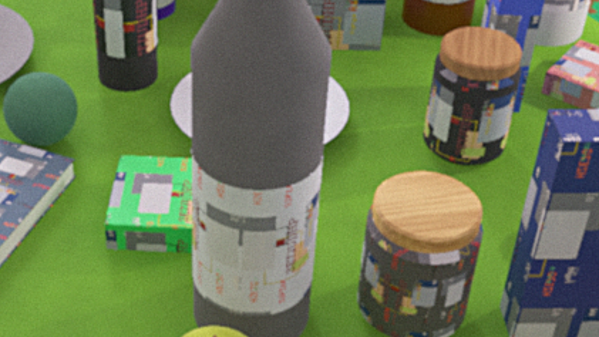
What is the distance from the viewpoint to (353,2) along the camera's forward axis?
3.461 feet

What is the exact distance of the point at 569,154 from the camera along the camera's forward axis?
0.676 m

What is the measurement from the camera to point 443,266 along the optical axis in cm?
72.3

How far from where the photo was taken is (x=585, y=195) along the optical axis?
27.54 inches

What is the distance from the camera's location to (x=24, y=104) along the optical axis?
0.891m

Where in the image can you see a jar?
(473, 95)

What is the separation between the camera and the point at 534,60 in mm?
1093

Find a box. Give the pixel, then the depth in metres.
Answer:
[596,221], 0.715 metres

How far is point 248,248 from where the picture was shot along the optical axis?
693 millimetres

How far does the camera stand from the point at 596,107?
1.016 meters
